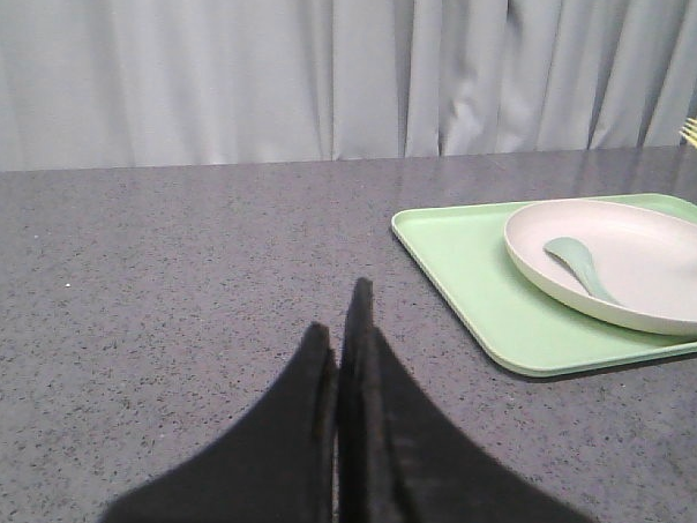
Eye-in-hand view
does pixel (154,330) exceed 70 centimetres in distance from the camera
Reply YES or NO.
NO
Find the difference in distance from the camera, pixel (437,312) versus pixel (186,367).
About 7.4 centimetres.
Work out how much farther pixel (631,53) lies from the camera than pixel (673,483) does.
Depth difference is 50.1 centimetres.
